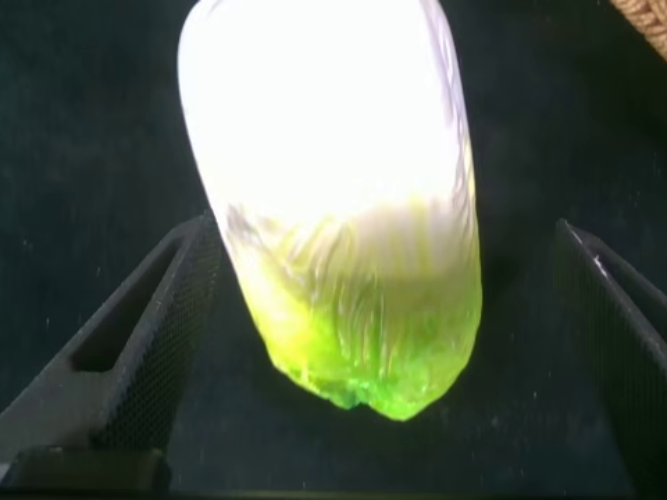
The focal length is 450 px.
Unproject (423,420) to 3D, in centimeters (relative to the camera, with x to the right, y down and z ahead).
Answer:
(4.8, 9.1, 23.8)

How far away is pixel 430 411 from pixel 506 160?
135 millimetres

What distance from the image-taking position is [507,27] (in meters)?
0.159

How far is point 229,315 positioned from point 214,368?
0.030 m

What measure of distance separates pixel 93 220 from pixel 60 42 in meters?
0.063

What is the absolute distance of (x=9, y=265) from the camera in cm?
18.5

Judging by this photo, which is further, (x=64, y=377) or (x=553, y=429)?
(x=553, y=429)

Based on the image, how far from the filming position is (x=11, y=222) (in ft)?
0.581

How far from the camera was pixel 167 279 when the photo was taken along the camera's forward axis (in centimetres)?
9.9

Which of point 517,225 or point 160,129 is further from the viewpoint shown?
point 517,225

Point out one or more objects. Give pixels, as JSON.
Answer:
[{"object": "cabbage", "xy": [338, 181]}]

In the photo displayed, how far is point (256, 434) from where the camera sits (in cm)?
23.2

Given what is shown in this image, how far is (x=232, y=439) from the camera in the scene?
232mm

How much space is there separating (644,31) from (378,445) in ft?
0.723

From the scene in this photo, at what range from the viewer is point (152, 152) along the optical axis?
17.0 centimetres

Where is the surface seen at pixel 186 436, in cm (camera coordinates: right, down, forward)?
(-7.4, 9.5, 22.9)

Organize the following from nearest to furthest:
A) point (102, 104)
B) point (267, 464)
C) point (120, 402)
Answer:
point (120, 402)
point (102, 104)
point (267, 464)

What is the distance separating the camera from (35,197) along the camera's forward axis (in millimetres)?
174
